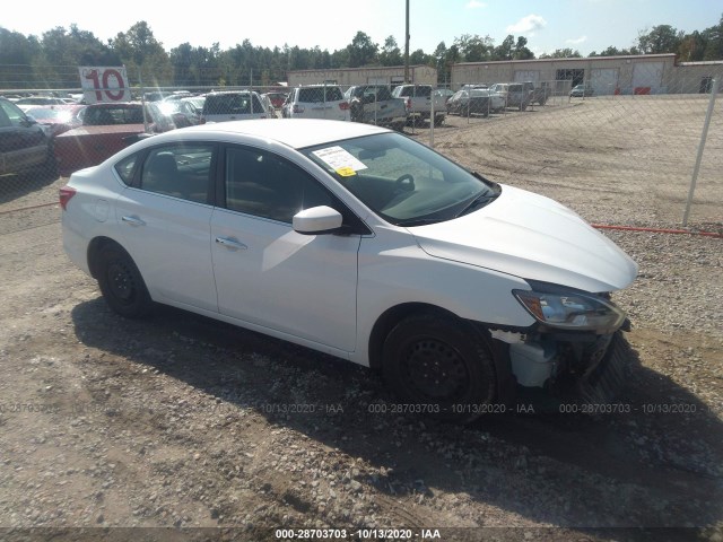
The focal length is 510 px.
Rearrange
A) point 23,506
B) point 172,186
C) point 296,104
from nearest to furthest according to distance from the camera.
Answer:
point 23,506 → point 172,186 → point 296,104

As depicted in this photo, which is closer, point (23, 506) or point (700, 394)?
point (23, 506)

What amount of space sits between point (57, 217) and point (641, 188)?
410 inches

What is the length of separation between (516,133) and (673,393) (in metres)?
17.1

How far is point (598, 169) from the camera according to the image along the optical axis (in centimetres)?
1192

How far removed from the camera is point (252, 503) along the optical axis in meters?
2.57

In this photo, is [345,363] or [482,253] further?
[345,363]

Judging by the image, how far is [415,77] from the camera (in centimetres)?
4209

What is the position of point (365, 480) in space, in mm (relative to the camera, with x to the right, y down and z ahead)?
(21, 1105, 2697)

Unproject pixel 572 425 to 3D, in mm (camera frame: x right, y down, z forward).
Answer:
(1274, 932, 3094)

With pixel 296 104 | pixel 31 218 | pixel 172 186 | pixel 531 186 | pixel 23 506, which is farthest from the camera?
pixel 296 104

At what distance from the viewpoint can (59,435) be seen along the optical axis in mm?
3104

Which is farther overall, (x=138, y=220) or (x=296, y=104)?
(x=296, y=104)

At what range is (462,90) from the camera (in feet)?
96.6

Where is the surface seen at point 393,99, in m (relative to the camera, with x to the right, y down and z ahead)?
(1.30, -6.91, 20.67)

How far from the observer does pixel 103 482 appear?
272 cm

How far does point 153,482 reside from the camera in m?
2.71

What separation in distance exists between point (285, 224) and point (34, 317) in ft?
9.48

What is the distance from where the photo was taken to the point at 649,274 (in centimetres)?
521

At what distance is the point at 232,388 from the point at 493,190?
2.40 m

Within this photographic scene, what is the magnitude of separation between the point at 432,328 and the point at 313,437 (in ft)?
3.16

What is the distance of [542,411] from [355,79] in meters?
44.1

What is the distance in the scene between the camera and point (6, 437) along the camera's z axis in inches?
122
